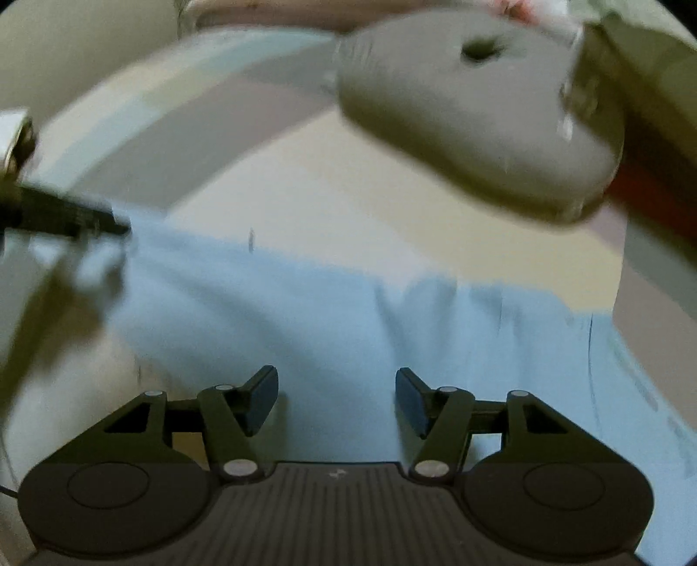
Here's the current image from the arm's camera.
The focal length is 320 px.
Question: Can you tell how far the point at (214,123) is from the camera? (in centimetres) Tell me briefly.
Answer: In camera coordinates, the point at (214,123) has a depth of 29.4 cm.

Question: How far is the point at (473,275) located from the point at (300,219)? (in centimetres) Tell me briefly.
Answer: The Euclidean distance from the point at (473,275) to the point at (300,219) measures 11.9 cm.

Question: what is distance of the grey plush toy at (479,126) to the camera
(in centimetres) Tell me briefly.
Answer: The z-distance from the camera to the grey plush toy at (479,126) is 17.5 cm.

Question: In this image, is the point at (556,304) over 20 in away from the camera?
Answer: no

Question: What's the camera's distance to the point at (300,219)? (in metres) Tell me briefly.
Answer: The point at (300,219) appears at a camera distance of 0.215 m.

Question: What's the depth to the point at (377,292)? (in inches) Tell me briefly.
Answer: The depth of the point at (377,292) is 7.3 in.

